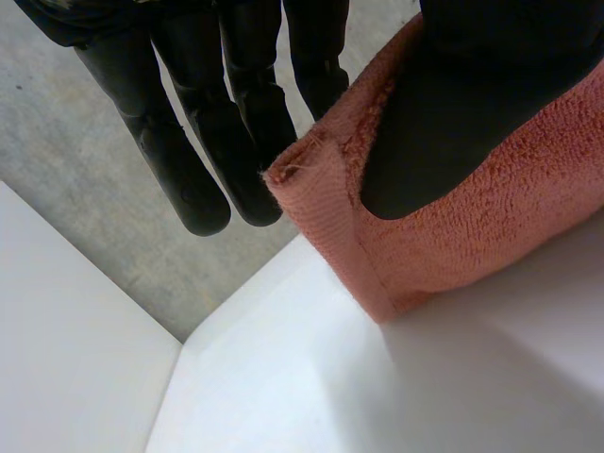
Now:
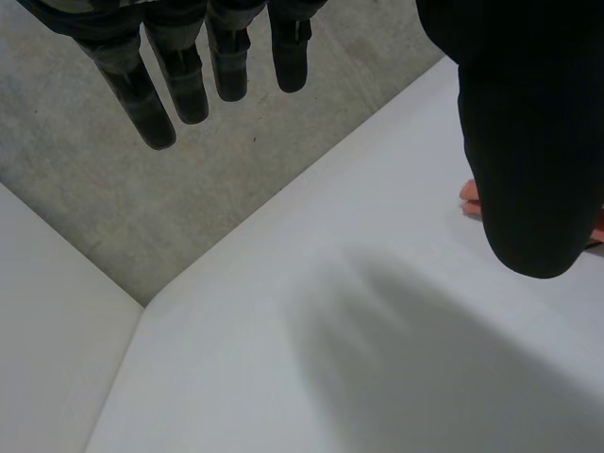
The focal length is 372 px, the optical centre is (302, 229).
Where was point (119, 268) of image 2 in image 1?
[157, 303]
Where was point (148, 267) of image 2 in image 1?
[186, 301]
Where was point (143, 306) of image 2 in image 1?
[182, 342]
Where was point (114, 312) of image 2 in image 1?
[153, 348]
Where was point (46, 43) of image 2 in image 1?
[91, 86]
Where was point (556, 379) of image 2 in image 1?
out of view
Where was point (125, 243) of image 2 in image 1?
[163, 277]
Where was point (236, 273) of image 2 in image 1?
[281, 299]
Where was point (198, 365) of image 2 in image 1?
[249, 397]
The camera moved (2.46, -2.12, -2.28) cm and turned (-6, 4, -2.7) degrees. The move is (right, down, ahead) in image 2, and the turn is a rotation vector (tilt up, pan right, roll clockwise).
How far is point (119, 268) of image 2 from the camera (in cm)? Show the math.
Match in image 1: (157, 303)
Lens distortion: small
With the camera's turn undone = (157, 303) rotated by (6, -4, 2.7) degrees = (126, 257)
Disparity in y = 257 − 268 = -11 px
Pixels from centre = 257 − 229 = 28 px
Depth = (focal length × move down − pixels from centre × move ahead) ÷ disparity = (372 × (-2.12) − 28 × (-2.28)) ÷ (-11) = (-788.64 − (-63.84)) ÷ (-11) = -724.8 ÷ (-11) = 65.9 cm
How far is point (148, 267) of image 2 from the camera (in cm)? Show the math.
Match in image 1: (186, 301)
Lens distortion: small
With the camera's turn undone = (186, 301) rotated by (6, -4, 2.7) degrees = (156, 256)
Disparity in y = 256 − 267 = -11 px
Pixels from centre = 256 − 229 = 27 px
Depth = (focal length × move down − pixels from centre × move ahead) ÷ disparity = (372 × (-2.12) − 27 × (-2.28)) ÷ (-11) = (-788.64 − (-61.56)) ÷ (-11) = -727.08 ÷ (-11) = 66.1 cm
